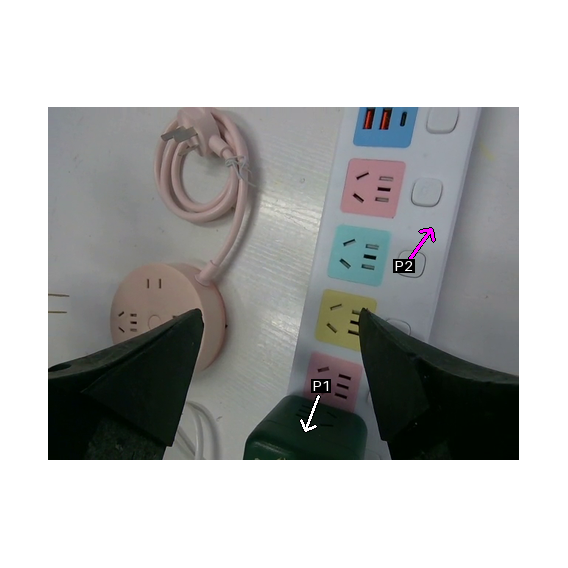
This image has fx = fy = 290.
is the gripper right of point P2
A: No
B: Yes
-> A
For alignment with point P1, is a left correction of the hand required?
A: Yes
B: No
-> B
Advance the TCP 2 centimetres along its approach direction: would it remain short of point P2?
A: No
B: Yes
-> B
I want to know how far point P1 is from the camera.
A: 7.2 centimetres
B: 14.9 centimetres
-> B
